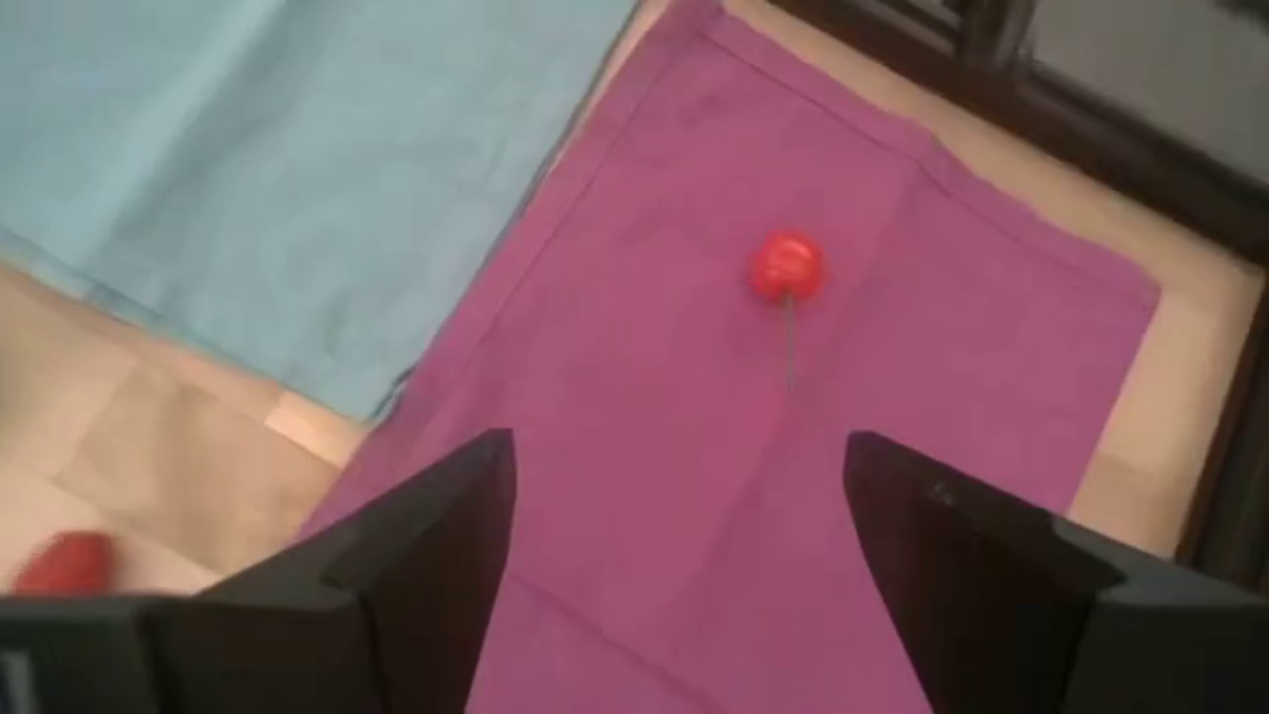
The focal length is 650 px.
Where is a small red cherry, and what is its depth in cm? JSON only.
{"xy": [788, 262], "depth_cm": 22.5}
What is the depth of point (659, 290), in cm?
23.3
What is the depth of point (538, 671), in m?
0.208
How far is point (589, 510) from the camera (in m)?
0.218
